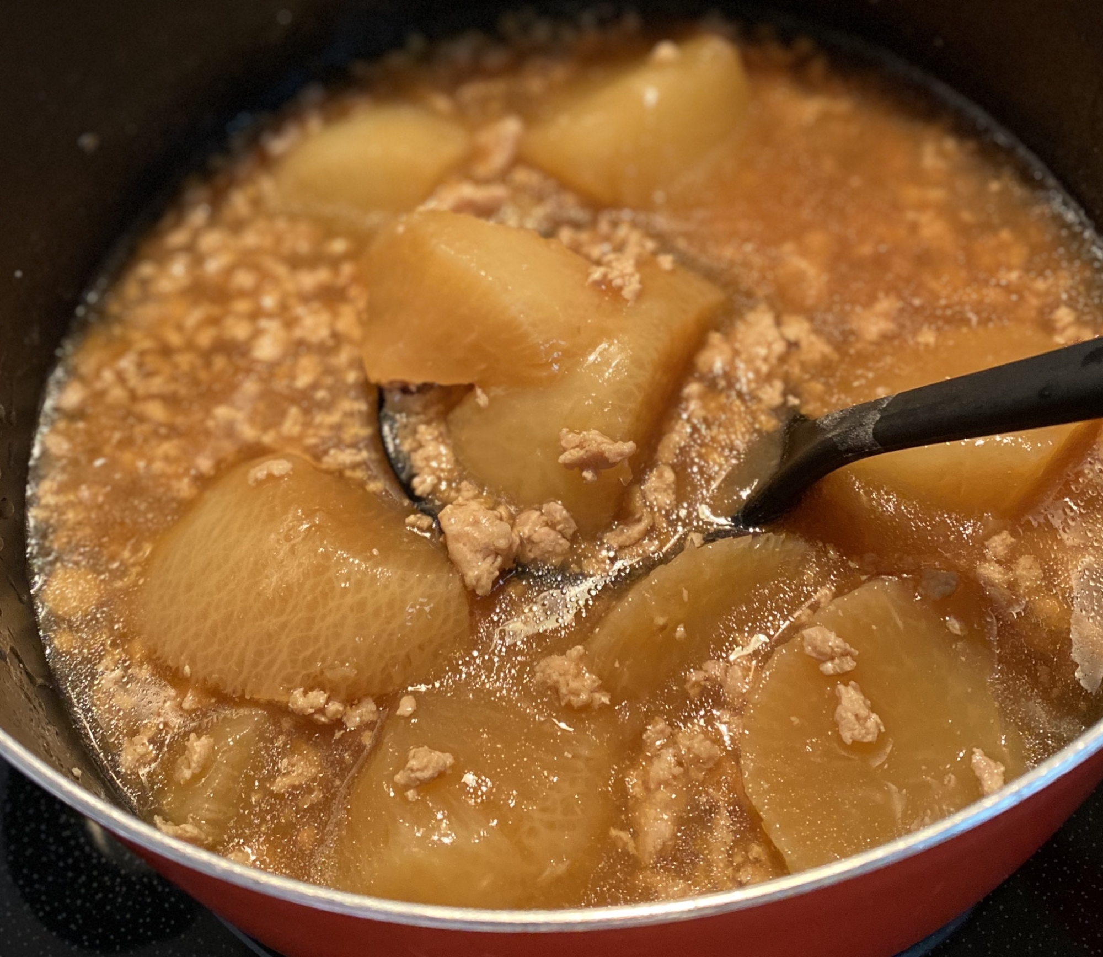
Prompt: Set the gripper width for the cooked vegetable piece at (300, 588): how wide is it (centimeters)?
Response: Approx. 4.4 cm.

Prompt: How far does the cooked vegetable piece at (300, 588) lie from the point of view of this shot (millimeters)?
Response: Approx. 299 mm.

